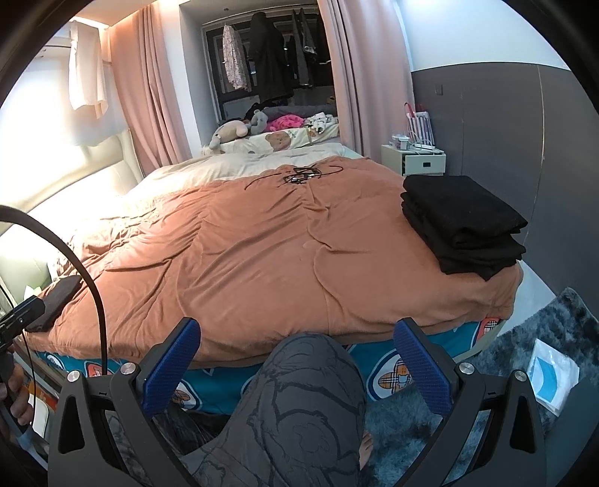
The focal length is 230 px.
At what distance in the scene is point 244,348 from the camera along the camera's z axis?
24.1cm

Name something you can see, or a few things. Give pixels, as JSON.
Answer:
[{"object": "plastic bag", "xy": [554, 375]}]

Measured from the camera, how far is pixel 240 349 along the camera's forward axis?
0.794ft
